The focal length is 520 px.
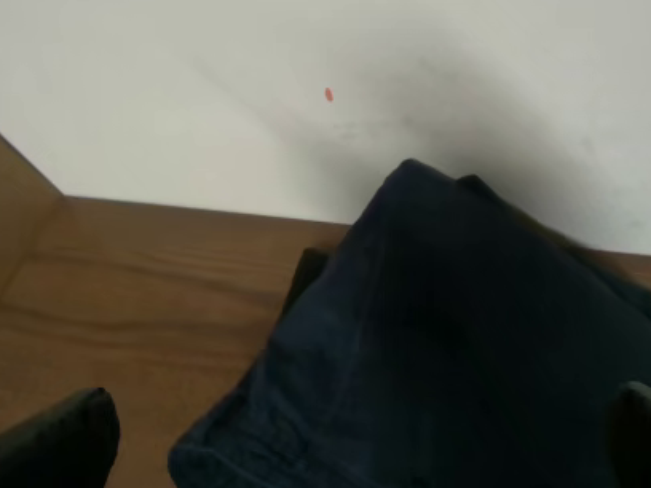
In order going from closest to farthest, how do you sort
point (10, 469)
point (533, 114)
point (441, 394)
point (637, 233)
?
point (10, 469), point (441, 394), point (533, 114), point (637, 233)

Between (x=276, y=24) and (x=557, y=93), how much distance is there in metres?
0.179

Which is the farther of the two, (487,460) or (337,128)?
(337,128)

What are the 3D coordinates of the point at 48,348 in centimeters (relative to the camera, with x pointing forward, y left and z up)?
(50.7, 25.9, -9.8)

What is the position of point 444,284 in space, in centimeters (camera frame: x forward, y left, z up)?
(33.1, -7.7, -2.6)

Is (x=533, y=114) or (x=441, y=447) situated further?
(x=533, y=114)

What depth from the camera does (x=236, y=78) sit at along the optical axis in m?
0.369

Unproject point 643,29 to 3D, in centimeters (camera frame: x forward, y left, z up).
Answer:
(25.8, -16.9, 11.4)

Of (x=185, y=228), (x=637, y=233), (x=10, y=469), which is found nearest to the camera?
(x=10, y=469)

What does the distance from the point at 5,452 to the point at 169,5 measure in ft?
1.040

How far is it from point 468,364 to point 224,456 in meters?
0.148

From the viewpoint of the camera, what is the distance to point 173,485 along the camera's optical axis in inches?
16.32

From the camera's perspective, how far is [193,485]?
0.951 feet

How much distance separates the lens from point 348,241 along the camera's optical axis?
0.369m

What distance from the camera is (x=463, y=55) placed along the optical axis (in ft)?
0.992

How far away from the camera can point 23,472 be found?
2.94 inches

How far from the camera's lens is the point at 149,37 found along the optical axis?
14.02 inches

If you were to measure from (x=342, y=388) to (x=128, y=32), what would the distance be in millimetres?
276

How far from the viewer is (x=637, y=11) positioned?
0.251 meters

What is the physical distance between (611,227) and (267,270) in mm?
306

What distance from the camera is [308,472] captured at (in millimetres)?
284

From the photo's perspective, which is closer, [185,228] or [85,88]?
[85,88]
